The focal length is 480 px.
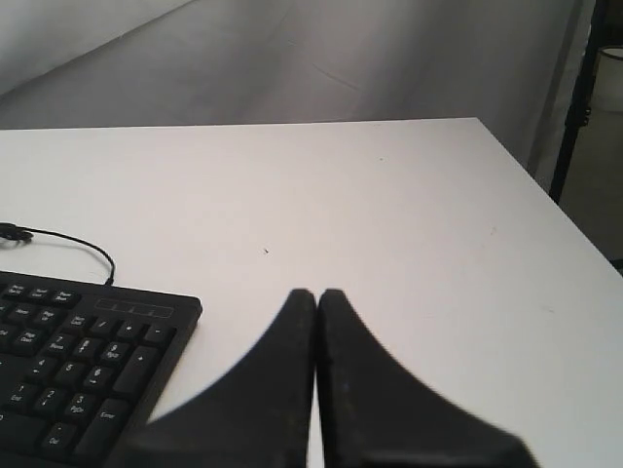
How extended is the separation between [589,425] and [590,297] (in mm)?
124

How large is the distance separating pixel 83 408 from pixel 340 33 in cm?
76.4

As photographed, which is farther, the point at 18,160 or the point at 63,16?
the point at 63,16

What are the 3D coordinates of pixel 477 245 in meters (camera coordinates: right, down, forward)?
(0.154, 0.028, 0.446)

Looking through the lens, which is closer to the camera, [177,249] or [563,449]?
[563,449]

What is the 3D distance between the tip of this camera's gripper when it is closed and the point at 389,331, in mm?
251

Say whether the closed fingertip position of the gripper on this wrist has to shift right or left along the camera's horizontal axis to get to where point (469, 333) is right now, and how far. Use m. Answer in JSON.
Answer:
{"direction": "right", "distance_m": 0.116}

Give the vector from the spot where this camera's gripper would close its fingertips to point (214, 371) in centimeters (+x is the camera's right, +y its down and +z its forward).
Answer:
(-6.7, 7.4, 20.9)

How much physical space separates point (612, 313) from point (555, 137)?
2.452 feet

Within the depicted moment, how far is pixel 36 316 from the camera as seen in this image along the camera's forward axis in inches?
13.60

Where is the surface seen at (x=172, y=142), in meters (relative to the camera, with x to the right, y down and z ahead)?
(-0.180, -0.094, 0.628)

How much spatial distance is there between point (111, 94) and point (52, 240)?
510 millimetres

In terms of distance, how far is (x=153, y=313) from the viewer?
1.144 feet

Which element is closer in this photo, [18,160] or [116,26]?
[18,160]

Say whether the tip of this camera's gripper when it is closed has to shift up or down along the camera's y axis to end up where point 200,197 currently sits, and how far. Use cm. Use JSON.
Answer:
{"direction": "up", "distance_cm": 5.2}

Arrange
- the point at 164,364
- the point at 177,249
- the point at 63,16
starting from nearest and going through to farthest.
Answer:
1. the point at 164,364
2. the point at 177,249
3. the point at 63,16

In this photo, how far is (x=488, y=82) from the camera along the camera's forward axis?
3.106ft

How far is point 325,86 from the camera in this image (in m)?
0.932

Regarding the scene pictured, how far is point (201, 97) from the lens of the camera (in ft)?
3.002

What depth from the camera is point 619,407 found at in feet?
1.002

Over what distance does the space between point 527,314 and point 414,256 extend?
0.102 metres

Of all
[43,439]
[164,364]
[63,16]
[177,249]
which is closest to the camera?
[43,439]

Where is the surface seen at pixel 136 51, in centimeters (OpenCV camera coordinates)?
(-30.6, -28.7, 84.9)

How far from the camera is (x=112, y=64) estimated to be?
2.806ft

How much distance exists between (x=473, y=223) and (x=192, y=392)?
30.5cm

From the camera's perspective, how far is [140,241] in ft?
1.482

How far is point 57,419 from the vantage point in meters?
0.278
